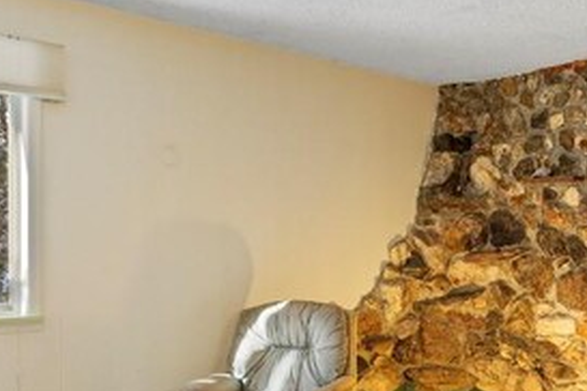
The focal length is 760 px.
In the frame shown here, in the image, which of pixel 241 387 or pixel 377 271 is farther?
pixel 377 271

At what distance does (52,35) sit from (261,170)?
124 centimetres

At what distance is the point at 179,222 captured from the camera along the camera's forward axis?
395 cm

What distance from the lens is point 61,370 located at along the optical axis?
354cm

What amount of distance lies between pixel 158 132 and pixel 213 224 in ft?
1.79

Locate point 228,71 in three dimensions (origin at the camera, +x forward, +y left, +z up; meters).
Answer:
(4.16, 0.32, 0.65)

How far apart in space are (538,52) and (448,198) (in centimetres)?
118

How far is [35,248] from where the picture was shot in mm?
3515

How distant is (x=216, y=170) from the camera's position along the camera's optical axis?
4.09 metres

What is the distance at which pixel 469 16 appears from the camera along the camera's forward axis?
350 cm

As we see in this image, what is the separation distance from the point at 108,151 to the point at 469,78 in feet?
7.57

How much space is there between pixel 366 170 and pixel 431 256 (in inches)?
28.1

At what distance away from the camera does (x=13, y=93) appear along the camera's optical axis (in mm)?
3471

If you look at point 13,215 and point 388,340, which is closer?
point 13,215

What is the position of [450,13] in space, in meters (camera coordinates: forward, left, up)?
(3.49, -0.73, 0.84)

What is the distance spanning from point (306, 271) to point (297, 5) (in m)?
1.60

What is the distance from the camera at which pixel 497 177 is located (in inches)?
183

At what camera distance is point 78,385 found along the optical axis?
11.7 ft

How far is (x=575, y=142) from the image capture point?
4.22 metres

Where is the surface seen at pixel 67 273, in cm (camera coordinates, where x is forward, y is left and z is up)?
(359, 99, -36)

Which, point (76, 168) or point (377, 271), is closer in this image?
point (76, 168)
